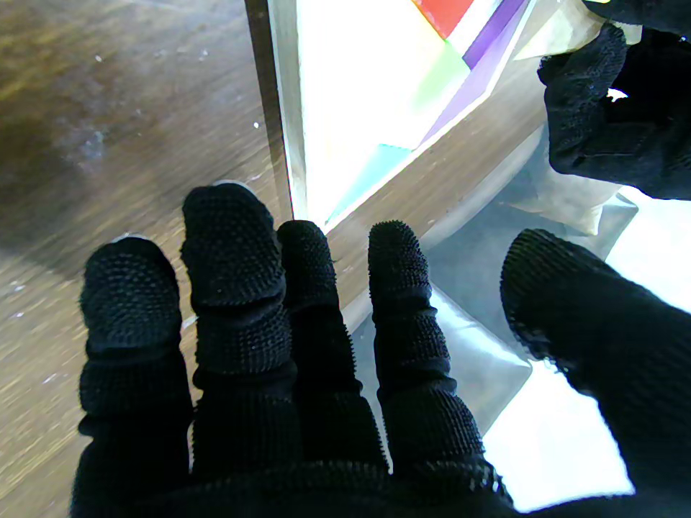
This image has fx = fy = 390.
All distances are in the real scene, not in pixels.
Prompt: How long would a straight line from the spot at pixel column 519, row 283 to the spot at pixel column 630, row 54 be? Round it. Spell it out.
Response: seventeen centimetres

Prompt: From where this photo was taken, how far away is the spot at pixel column 519, row 283? Round it. Spell it out.
Response: eight centimetres

Prompt: Tell me the distance from the viewpoint to the spot at pixel column 630, row 54. Round it. Spell it out.
Response: eighteen centimetres

Prompt: i need the depth for the spot at pixel column 318, row 239
Round it. Spell it out.
Response: eleven centimetres

Prompt: Does the spot at pixel column 617, row 125 appear closer to the camera than the spot at pixel column 445, row 111 in this picture? (yes/no)
Response: yes

